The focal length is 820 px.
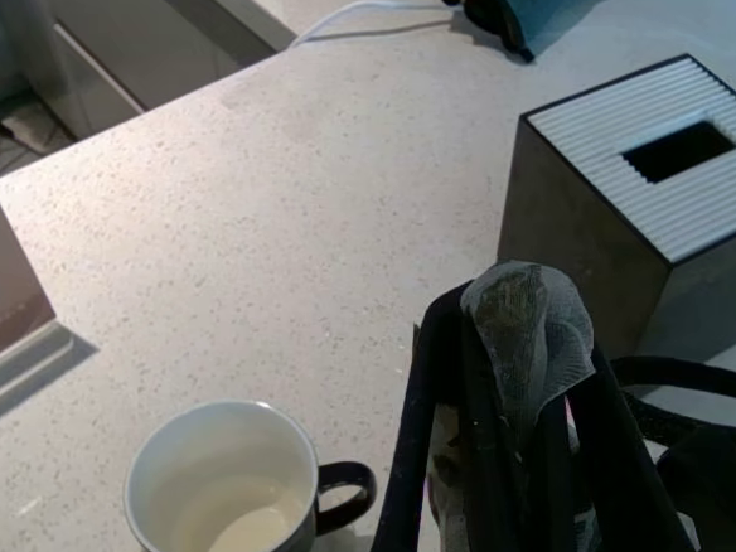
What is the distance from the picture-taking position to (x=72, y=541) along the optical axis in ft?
1.530

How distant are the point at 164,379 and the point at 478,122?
340mm

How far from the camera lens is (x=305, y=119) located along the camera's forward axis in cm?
69.9

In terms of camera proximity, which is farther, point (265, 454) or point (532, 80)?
point (532, 80)

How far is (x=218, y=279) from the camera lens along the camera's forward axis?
1.932 feet

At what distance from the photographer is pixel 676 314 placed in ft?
1.438

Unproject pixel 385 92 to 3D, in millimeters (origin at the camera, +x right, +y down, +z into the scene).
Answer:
(16, -155, 723)

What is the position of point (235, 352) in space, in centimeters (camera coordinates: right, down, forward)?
(-8.8, 5.2, 55.0)

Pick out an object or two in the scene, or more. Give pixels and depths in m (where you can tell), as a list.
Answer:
- black tissue box (671, 190): 0.432 m
- cup (228, 499): 0.436 m
- grey mesh tea bag (531, 327)

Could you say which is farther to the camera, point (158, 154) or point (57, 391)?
point (158, 154)

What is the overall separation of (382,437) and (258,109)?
32.6 centimetres

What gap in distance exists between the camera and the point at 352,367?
0.541m

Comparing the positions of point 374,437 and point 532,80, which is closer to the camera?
point 374,437

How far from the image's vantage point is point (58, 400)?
52.6cm

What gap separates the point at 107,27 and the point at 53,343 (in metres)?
0.793

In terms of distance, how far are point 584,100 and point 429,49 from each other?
1.011ft

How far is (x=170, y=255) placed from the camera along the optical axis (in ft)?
1.976

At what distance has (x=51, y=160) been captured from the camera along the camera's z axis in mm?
664
